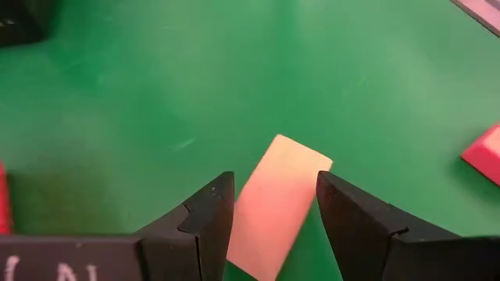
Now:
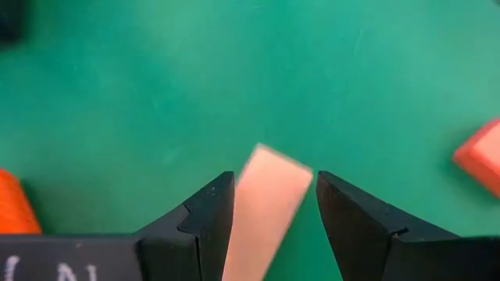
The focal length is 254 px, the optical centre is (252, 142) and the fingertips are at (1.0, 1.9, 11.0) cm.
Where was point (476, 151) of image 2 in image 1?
[486, 146]
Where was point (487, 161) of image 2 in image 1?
[496, 156]
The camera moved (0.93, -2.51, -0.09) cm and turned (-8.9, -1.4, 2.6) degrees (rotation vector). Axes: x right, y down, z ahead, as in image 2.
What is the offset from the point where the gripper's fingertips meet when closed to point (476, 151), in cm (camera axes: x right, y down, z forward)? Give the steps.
Same point in image 1: (486, 146)
Lens distortion: small
Without the rotation = (486, 146) rotated by (8.9, 1.4, -2.6) degrees = (500, 95)
Shift in y = 95 - 151 = -56 px
Pixels from centre = 95 - 142 = -47 px
Depth = (focal length · move down - pixels from centre · move ahead) / shift = (254 · (-2.51) - (-47) · (-0.09)) / (-56) = (-637.54 - 4.23) / (-56) = -641.77 / (-56) = 11.5 cm
Right of the camera ≈ 10.3 cm
Down from the camera ≈ 0.4 cm
Offset = (right, down, depth) - fingertips = (10.3, 0.4, 11.5) - (1.0, 1.9, 11.0) = (9.3, -1.5, 0.5) cm
Between the fingers? no
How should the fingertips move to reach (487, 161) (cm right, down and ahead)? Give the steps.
Same point in image 1: (496, 156)
Lens distortion: small
Without the rotation = (496, 156) rotated by (8.9, 1.4, -2.6) degrees = (509, 105)
Shift in y = 105 - 161 = -56 px
Pixels from centre = 105 - 142 = -37 px
Depth = (focal length · move down - pixels from centre · move ahead) / shift = (254 · (-2.51) - (-37) · (-0.09)) / (-56) = (-637.54 - 3.33) / (-56) = -640.87 / (-56) = 11.4 cm
Right of the camera ≈ 10.7 cm
Down from the camera ≈ 0.9 cm
Offset = (right, down, depth) - fingertips = (10.7, 0.9, 11.4) - (1.0, 1.9, 11.0) = (9.7, -1.0, 0.4) cm
Between the fingers? no
